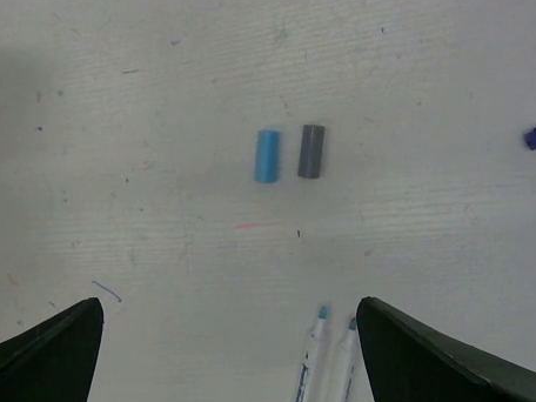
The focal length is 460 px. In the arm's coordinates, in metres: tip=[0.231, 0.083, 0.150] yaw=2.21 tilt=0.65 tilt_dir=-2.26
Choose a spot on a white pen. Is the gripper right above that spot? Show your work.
White pen: at (308, 382)
Where the gripper would land: (271, 200)
Offset right in the picture: about 0.029 m
Offset up in the picture: about -0.122 m
Picture right, in the arm's axes = (cos(yaw), sin(yaw)) = (cos(2.21), sin(2.21)) = (-0.597, 0.803)
Picture up, in the arm's axes = (-sin(yaw), cos(yaw)) = (-0.803, -0.597)
Move = offset right * picture right + offset up * picture up = 0.029 * (-0.597, 0.803) + (-0.122) * (-0.803, -0.597) = (0.081, 0.096) m
Target = tip + move = (0.231, 0.083) + (0.081, 0.096) = (0.312, 0.179) m
Length of the move = sqrt(0.081^2 + 0.096^2) = 0.126 m
Lined up (within 0.02 m)? 0.126 >= 0.02, so no
